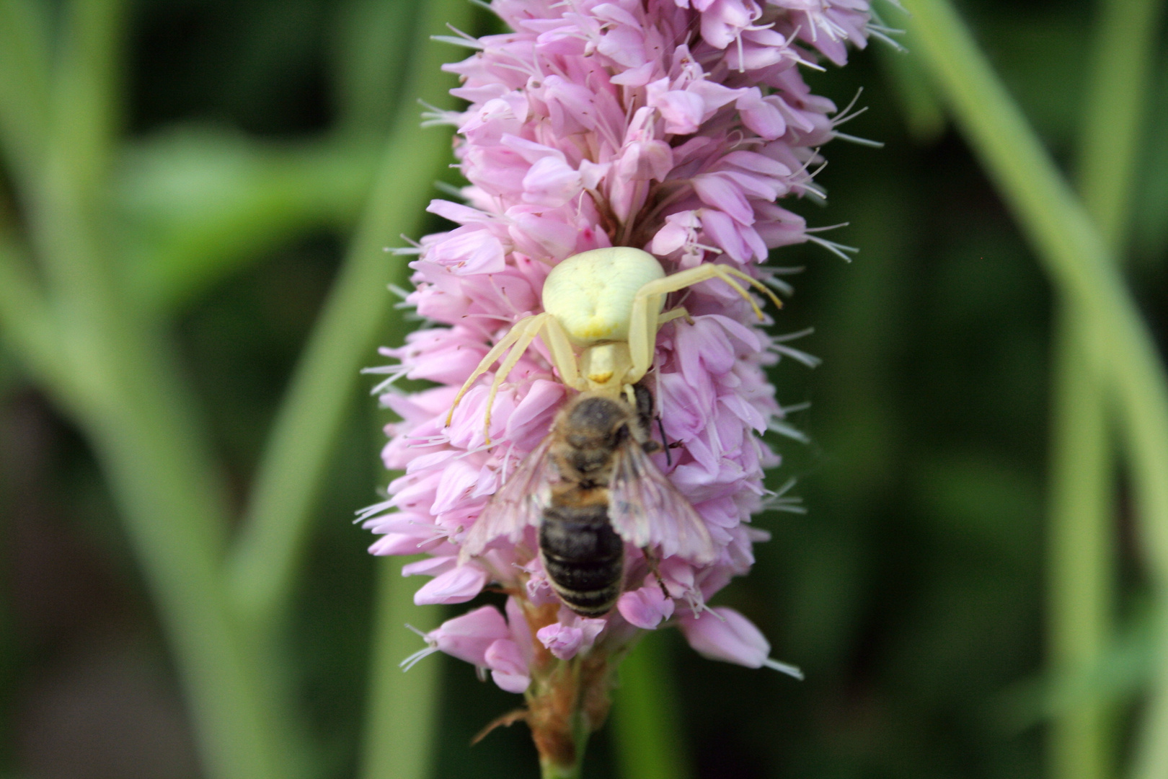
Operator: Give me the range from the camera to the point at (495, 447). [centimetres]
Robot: 10.1 cm
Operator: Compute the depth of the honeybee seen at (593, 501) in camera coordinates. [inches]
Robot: 3.9 in
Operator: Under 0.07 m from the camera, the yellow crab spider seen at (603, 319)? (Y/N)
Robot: N
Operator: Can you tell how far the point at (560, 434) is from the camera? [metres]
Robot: 0.100 m
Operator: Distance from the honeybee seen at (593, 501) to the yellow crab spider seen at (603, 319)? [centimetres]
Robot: 1.1 cm
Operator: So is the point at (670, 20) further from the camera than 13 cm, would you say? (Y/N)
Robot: N
